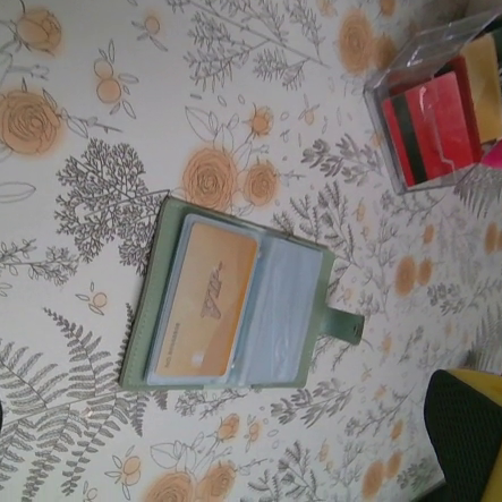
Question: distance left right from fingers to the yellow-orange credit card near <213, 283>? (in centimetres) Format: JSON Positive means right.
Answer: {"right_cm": 0.4}

